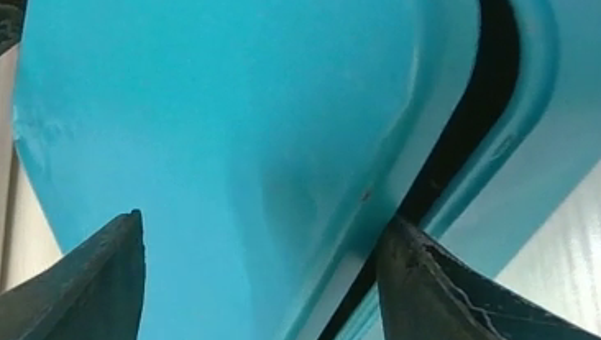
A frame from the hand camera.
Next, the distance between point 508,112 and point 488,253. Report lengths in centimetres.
It's about 6.0 cm.
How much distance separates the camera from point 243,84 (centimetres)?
Close to 16.2 cm.
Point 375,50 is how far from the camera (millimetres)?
About 130 mm.
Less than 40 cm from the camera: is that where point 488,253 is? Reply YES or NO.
YES
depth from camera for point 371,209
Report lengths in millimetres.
Estimated at 140 mm.
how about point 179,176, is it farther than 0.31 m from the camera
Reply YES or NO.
NO
